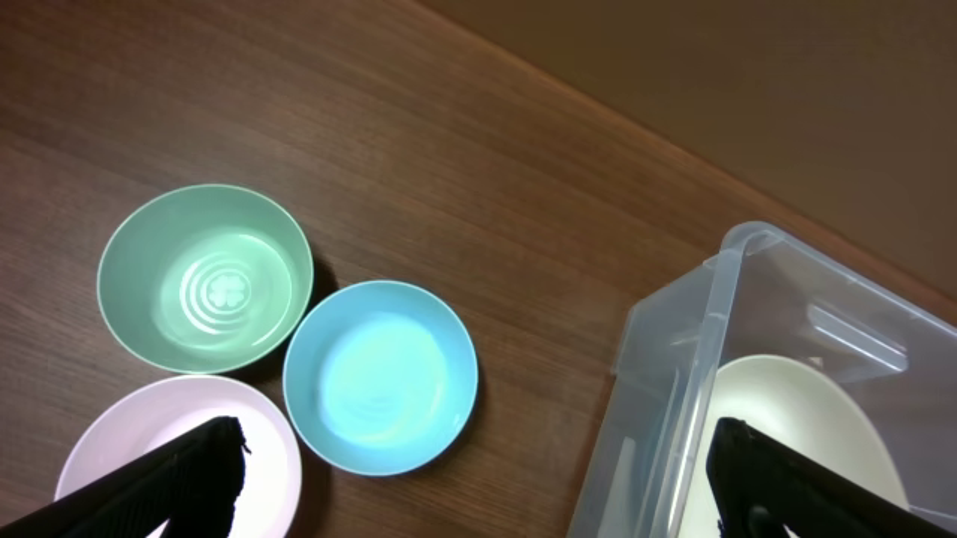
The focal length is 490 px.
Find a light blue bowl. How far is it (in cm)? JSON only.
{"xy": [380, 374], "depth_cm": 34.7}
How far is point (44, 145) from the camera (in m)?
0.34
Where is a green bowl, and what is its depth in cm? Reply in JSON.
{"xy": [204, 278], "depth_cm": 33.6}
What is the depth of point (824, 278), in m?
0.31
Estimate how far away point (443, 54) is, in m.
0.44
